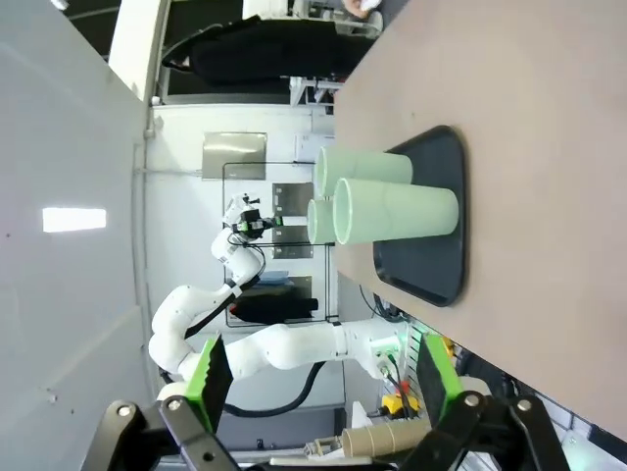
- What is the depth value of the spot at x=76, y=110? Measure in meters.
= 2.264
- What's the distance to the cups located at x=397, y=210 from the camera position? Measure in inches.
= 17.1
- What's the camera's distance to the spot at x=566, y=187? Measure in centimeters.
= 27.1
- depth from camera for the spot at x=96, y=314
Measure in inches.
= 107.1
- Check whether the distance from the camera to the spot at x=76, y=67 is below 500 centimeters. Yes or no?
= yes
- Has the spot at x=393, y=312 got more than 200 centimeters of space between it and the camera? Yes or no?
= no
